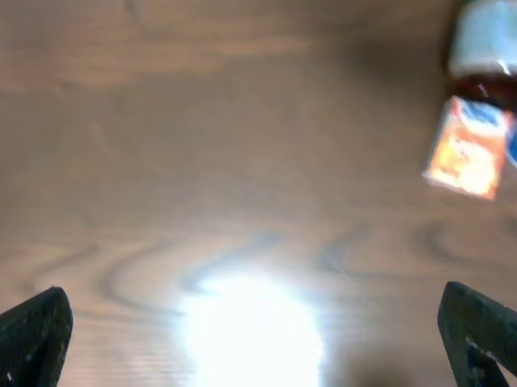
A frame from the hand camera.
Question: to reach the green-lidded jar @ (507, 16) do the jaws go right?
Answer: yes

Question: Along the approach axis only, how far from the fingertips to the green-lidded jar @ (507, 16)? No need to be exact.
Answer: 0.23 metres

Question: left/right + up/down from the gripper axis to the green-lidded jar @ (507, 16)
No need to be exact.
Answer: right by 0.20 metres, then up by 0.07 metres

